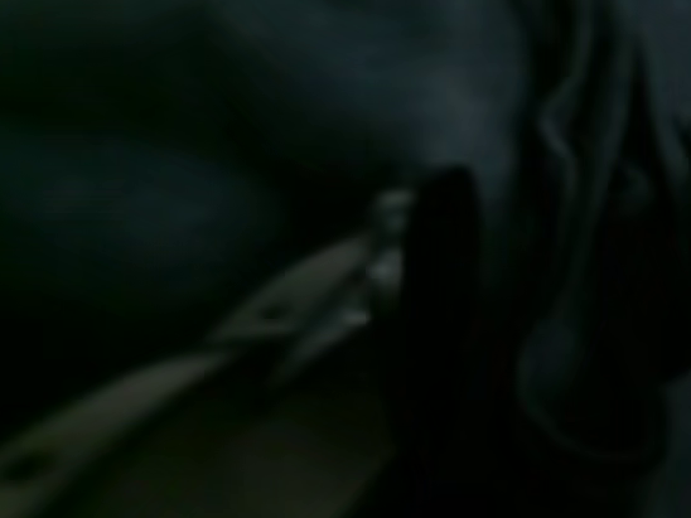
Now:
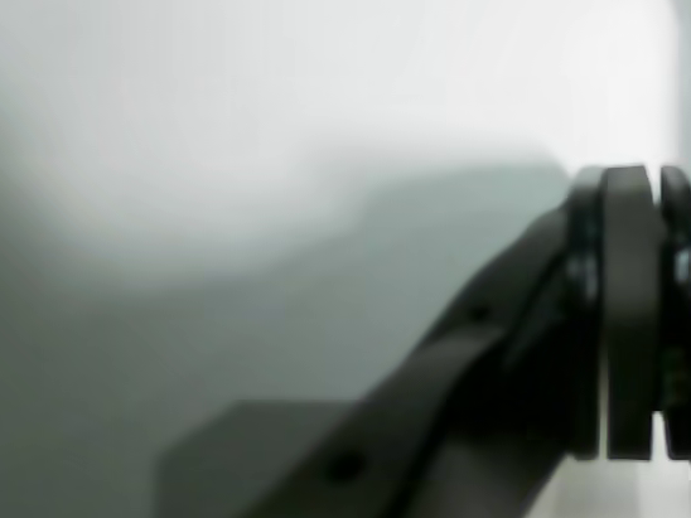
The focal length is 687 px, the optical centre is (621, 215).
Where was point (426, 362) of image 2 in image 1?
on the gripper
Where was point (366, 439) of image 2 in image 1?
on the gripper
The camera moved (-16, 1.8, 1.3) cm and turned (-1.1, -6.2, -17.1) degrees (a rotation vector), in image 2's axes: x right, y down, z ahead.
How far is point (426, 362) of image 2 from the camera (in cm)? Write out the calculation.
Same point in image 1: it moves with the camera, so can't triangulate
Estimated depth ~ 7.6 cm
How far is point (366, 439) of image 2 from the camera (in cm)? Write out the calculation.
Same point in image 1: it moves with the camera, so can't triangulate
Estimated depth ~ 6.6 cm
